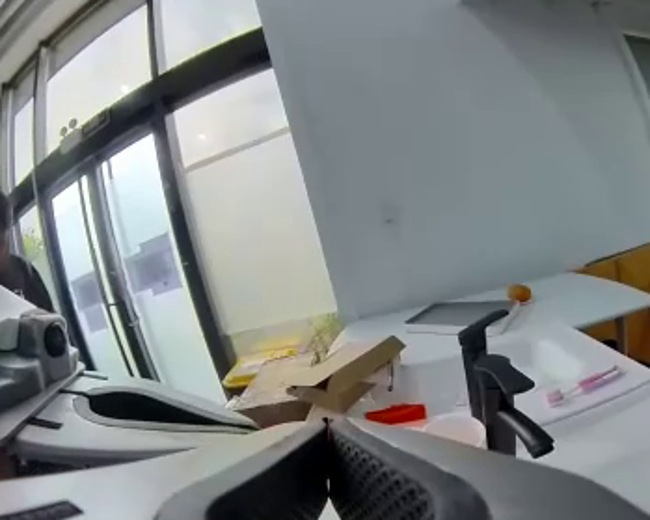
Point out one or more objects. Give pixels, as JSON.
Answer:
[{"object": "pink toothbrush", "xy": [583, 386]}]

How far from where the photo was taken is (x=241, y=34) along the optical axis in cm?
174.9

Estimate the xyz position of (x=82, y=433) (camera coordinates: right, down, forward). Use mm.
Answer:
(-97, 67, 79)

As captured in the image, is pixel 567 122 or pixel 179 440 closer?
pixel 179 440

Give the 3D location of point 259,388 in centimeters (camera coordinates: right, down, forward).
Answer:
(-26.3, 51.4, 104.7)

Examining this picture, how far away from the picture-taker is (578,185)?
4.228 feet

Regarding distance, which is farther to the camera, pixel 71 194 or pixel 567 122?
pixel 71 194

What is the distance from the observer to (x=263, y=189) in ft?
6.033

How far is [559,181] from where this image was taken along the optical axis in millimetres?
1306

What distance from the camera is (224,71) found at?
179.2 cm

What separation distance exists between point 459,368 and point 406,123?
4.168 feet

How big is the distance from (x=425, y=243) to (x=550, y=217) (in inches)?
29.60

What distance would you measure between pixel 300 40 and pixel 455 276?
1643 millimetres

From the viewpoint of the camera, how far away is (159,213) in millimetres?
1965

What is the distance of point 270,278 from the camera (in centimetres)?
186.7

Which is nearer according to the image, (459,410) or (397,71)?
(459,410)

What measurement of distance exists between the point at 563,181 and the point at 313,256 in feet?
5.171

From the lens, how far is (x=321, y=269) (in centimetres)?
181.0
